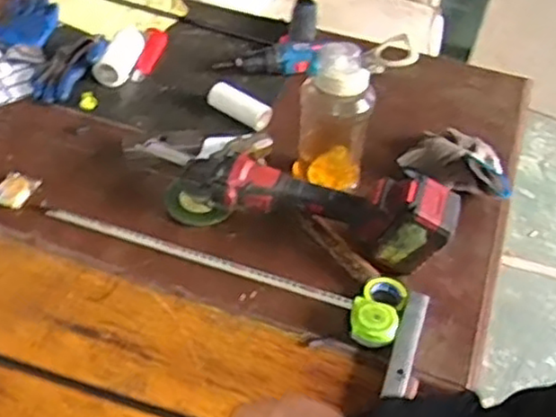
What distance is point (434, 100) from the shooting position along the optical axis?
4.224 feet

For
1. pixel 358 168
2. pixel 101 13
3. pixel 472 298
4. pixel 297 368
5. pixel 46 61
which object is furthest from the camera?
pixel 101 13

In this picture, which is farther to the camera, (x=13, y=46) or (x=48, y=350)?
(x=13, y=46)

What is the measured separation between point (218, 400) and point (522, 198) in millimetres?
1561

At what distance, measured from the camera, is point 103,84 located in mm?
1202

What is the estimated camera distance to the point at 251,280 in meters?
0.928

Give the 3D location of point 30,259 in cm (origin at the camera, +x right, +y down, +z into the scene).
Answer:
(-33.2, 6.8, 92.9)

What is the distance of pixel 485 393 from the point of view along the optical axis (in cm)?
172.6

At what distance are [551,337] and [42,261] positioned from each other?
1361 mm

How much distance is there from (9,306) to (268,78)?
1.967ft

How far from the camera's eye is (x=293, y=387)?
83.9 cm

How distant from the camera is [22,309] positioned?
2.892ft

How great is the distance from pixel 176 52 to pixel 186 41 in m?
0.031

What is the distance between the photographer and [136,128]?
3.790 ft

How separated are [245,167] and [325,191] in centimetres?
11.4

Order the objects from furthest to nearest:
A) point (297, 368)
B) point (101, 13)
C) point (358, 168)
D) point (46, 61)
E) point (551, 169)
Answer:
point (551, 169) > point (101, 13) > point (46, 61) > point (358, 168) > point (297, 368)

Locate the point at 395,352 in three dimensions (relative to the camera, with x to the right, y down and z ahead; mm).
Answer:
(145, 178, 872)

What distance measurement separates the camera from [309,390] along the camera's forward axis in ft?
2.750

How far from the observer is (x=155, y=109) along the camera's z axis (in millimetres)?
1203

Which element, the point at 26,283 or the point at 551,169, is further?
the point at 551,169

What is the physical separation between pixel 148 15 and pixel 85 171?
449 mm

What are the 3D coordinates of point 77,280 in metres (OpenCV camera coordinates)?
(-0.264, 0.095, 0.917)

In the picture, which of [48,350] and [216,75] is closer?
[48,350]
